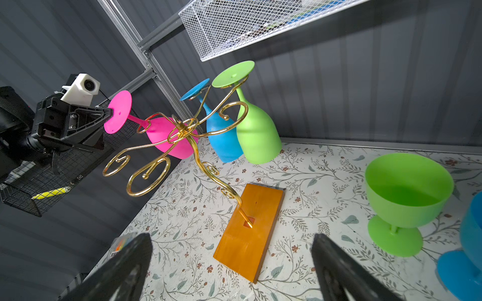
The remaining forward travel before the fingers are even with the rack seen at column 192, row 145 is 0.198 metres.
Along the tool axis, the green cup seen at column 407, row 192 sits beyond the tool tip by 0.143 metres.
To reach the green cup seen at column 407, row 192, the hand has to go right.
Measured sideways from the fingers, the position of the rack seen at column 192, row 145 is 0.064 metres to the left.
